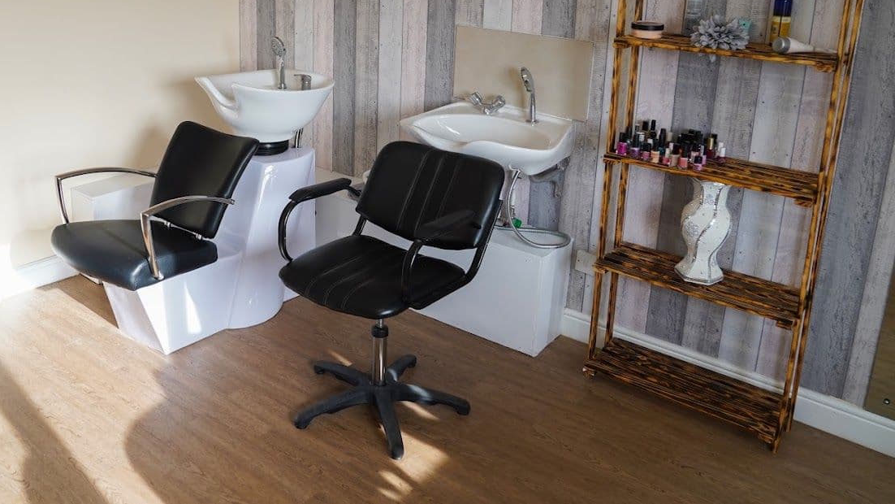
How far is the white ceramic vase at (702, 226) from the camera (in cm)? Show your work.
Opposite edges: (710, 181), (698, 284)
True span ≈ 34.9 cm
Span in the image = √((710 − 698)² + (284 − 181)²) = 104 px
Focal length ≈ 870 px
Distance = focal length × true span ÷ span in the image = 870 × 34.9 ÷ 104 = 292.0 cm
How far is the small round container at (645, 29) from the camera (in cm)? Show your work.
Opposite edges: (630, 28), (664, 30)
True span ≈ 11.4 cm
Span in the image = √((664 − 630)² + (30 − 28)²) = 34 px
Distance = focal length × true span ÷ span in the image = 870 × 11.4 ÷ 34 = 291.7 cm
